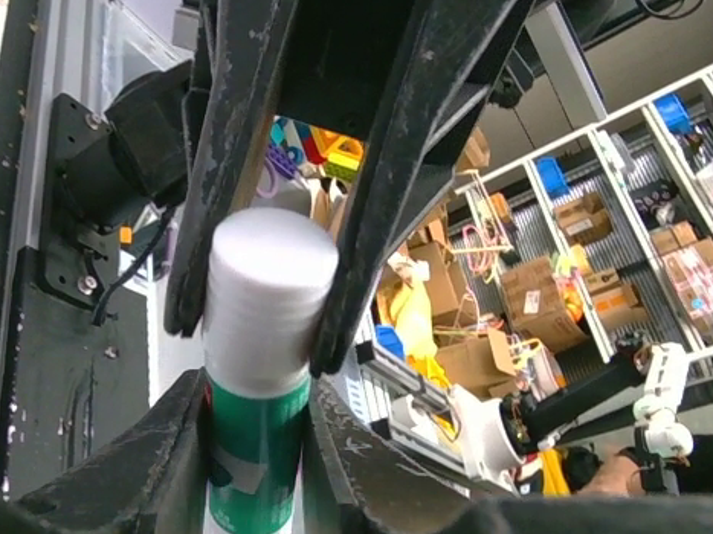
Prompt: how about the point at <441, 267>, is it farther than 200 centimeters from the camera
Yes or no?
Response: Yes

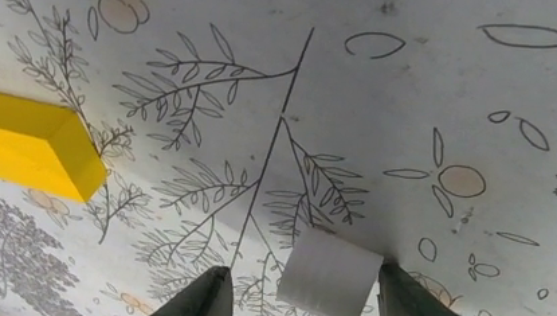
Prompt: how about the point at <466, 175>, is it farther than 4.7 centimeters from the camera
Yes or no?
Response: Yes

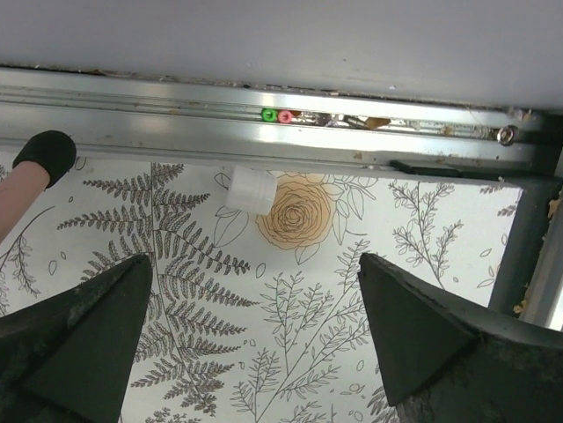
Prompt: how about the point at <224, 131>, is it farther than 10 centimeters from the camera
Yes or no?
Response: Yes

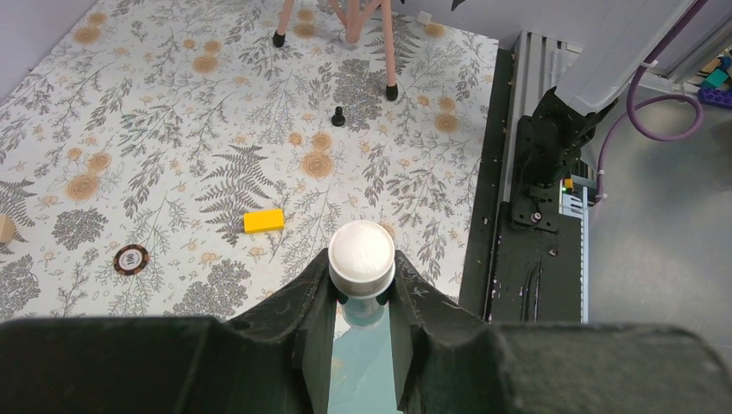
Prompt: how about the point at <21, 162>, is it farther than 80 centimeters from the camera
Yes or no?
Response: No

